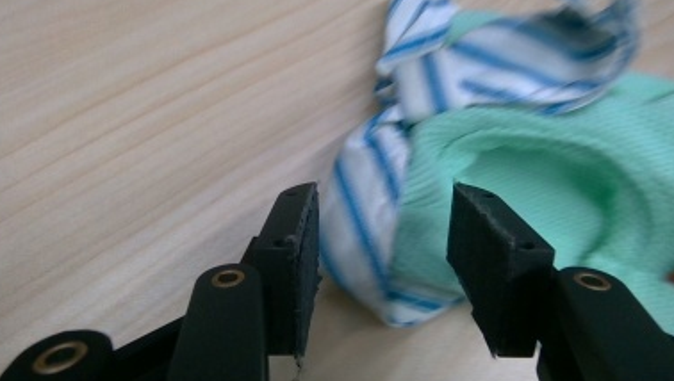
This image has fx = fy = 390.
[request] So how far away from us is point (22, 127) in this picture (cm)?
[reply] 14.4 cm
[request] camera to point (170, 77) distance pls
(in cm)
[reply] 15.7 cm
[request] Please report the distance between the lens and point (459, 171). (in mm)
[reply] 118 mm
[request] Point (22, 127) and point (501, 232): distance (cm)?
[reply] 16.6 cm
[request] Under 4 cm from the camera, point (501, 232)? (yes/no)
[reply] no
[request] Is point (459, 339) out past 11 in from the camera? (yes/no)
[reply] no
